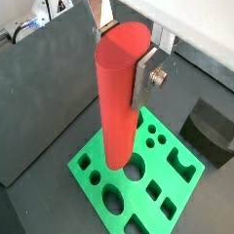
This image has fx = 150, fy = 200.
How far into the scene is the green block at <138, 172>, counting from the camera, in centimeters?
39.8 cm
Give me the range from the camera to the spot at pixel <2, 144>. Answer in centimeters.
35.1 cm
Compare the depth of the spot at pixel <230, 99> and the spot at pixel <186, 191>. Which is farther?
The spot at pixel <230, 99>
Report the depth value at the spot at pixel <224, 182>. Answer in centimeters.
39.1 cm
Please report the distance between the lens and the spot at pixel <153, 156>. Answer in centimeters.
36.6 cm
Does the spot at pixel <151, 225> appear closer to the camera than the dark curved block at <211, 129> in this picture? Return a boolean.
True
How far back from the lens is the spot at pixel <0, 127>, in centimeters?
34.5 cm
